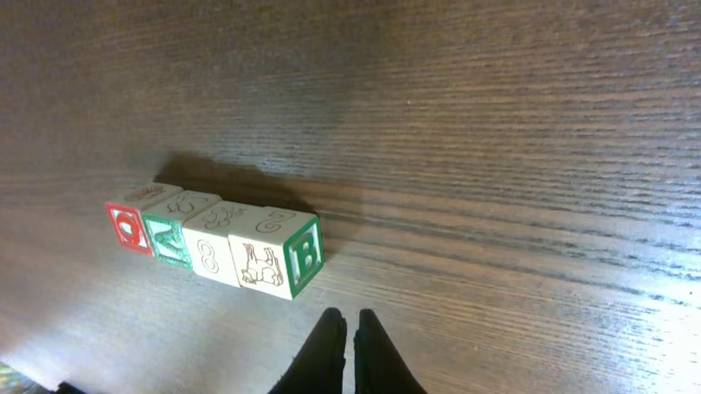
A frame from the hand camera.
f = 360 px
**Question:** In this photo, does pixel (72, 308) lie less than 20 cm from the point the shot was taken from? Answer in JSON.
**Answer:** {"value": false}

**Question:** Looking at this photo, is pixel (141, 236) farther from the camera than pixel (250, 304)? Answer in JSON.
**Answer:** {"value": false}

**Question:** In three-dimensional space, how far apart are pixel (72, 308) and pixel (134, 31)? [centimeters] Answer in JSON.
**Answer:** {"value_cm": 34.6}

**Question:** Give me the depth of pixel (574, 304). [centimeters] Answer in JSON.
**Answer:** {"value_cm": 13.1}

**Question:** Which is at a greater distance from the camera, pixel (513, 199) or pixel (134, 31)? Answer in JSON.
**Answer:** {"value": "pixel (134, 31)"}

